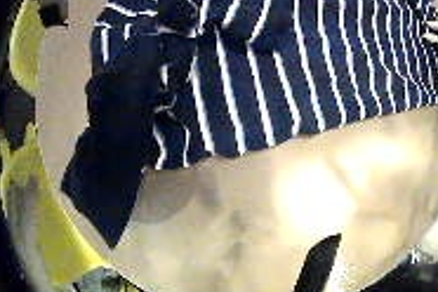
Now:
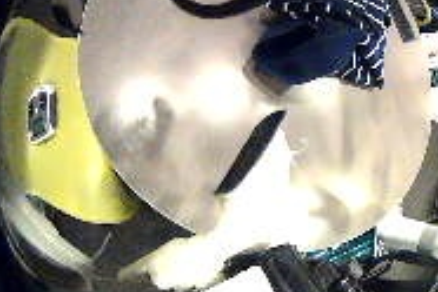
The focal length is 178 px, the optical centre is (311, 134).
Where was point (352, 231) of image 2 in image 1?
[379, 273]
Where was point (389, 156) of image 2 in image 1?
[424, 184]
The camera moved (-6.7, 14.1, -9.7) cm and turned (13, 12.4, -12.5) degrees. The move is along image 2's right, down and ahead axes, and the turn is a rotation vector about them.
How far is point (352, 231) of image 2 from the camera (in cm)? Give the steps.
In image 1: (379, 273)
Lens distortion: too large to triangulate
Estimated depth ≈ 30.7 cm
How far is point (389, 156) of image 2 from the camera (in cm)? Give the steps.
In image 1: (424, 184)
Lens distortion: too large to triangulate
Estimated depth ≈ 38.3 cm
